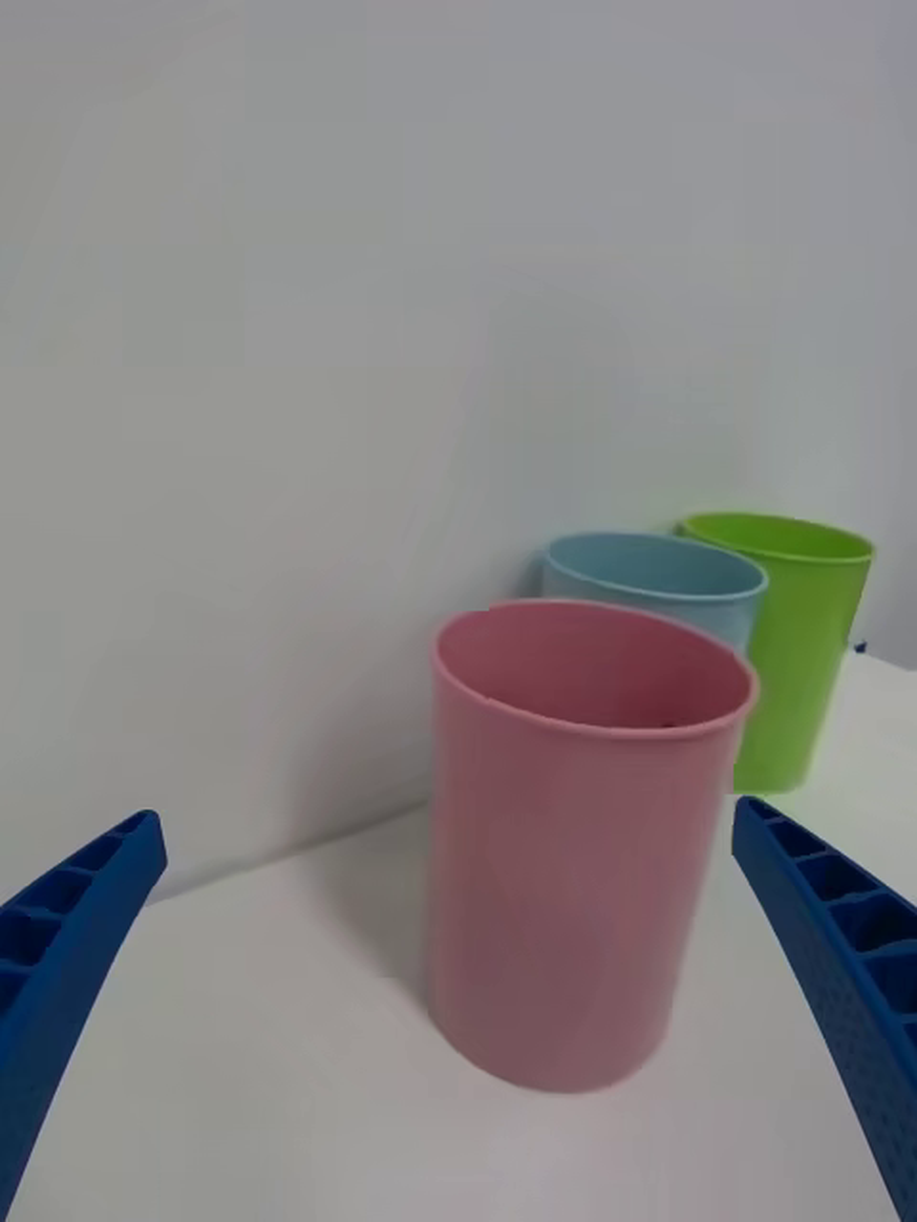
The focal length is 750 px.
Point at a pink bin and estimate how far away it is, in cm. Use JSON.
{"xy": [572, 862], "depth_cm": 33.8}
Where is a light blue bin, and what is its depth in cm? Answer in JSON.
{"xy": [640, 571], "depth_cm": 64.0}
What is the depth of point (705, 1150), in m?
0.368
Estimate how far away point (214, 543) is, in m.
0.460
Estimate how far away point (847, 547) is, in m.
0.685
